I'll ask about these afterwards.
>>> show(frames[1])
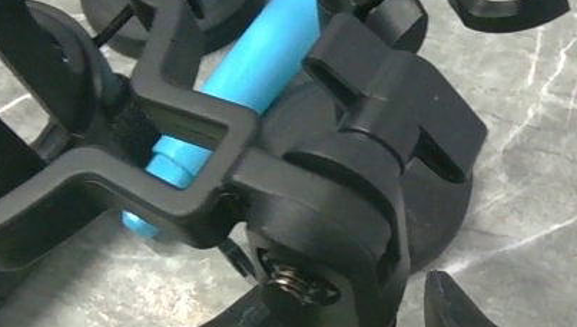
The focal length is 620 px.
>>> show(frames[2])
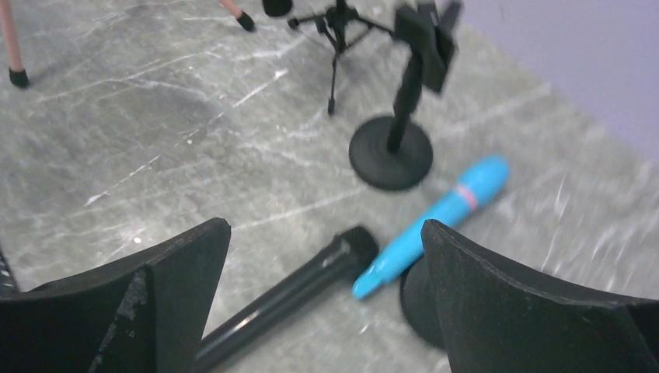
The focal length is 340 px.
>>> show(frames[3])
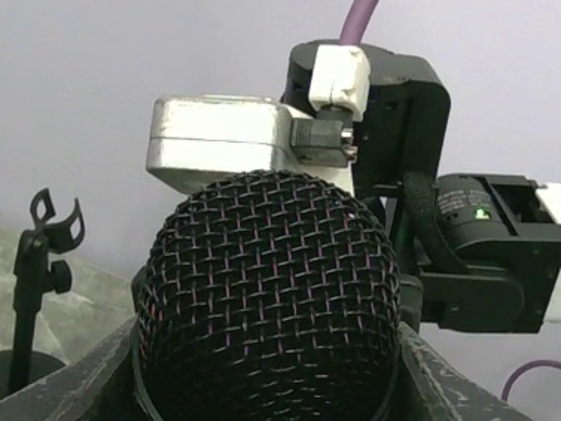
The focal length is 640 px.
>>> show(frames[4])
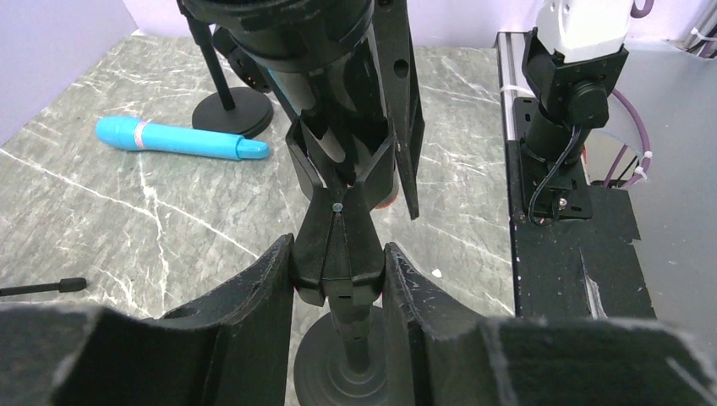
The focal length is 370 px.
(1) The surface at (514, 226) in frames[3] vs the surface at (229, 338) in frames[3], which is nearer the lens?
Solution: the surface at (229, 338) in frames[3]
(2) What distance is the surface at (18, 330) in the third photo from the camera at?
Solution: 21.1 inches
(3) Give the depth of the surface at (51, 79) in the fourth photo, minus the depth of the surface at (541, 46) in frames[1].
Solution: 9.7 inches
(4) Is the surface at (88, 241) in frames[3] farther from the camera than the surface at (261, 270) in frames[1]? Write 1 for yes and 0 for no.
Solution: 1
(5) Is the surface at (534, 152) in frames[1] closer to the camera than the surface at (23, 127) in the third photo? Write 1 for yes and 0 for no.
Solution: 1
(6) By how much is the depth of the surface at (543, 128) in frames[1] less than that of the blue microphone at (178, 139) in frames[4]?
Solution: 6.0 inches
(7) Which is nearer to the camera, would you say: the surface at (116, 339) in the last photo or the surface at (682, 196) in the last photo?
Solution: the surface at (116, 339) in the last photo
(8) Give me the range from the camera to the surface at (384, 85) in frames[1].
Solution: 3.3 inches
